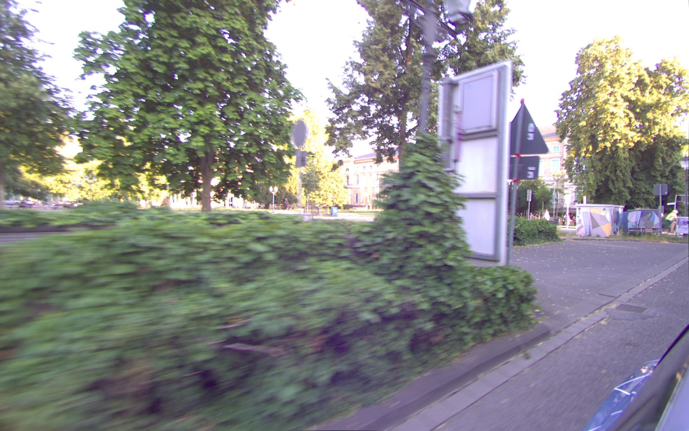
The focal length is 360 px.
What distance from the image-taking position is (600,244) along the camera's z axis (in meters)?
14.9

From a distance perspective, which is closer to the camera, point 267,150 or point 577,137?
point 267,150

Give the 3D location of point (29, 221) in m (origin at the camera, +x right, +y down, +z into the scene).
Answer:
(-4.27, 0.13, 4.89)

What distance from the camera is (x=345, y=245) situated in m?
3.68

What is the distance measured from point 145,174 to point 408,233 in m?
15.1

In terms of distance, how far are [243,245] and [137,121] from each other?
1362cm

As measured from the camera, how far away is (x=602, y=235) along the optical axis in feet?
61.6

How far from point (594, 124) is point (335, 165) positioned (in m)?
36.9

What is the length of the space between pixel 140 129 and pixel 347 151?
8873 millimetres

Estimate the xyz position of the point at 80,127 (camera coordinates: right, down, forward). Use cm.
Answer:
(-993, -309, 1363)

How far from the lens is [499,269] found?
851 centimetres

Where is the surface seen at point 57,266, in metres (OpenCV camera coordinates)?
(-1.69, 0.32, 2.13)

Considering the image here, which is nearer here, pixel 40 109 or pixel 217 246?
pixel 217 246

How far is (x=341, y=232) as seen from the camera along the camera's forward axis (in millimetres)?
3683

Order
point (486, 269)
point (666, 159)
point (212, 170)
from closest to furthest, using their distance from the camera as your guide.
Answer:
point (486, 269) < point (212, 170) < point (666, 159)

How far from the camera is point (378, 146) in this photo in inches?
748

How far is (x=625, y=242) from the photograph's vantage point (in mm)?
16366

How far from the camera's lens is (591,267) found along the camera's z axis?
9283 mm

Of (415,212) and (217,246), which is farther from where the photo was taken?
(415,212)

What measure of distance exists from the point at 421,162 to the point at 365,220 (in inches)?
34.0

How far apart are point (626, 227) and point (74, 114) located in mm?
28249

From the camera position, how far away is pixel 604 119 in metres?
38.4

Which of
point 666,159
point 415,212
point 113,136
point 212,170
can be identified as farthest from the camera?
point 666,159
